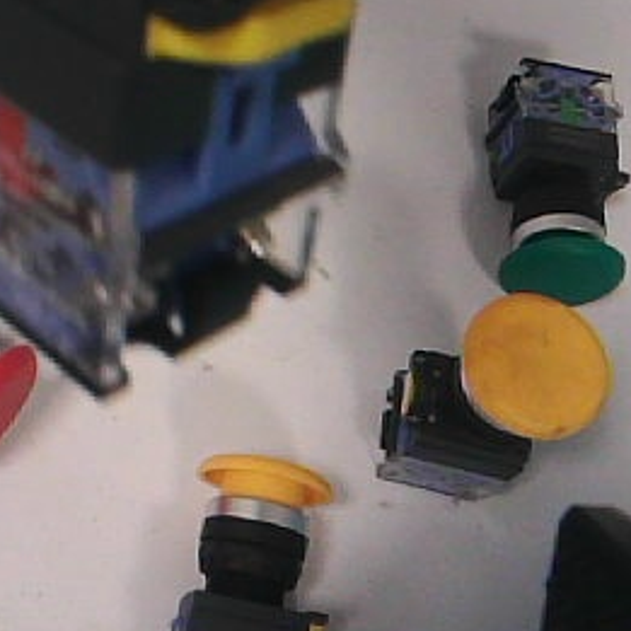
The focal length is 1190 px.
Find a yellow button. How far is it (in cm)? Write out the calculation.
Pixel: (537, 363)
Opposite edges: (462, 366), (610, 366)
Size in pixels = 610 − 462 = 148 px
Actual size ≈ 3.9 cm
Depth = focal length × actual size / size in pixels = 1190 × 3.9 / 148 = 31.4 cm
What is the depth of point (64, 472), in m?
0.349
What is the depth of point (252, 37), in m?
0.127
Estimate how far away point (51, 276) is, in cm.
15.2
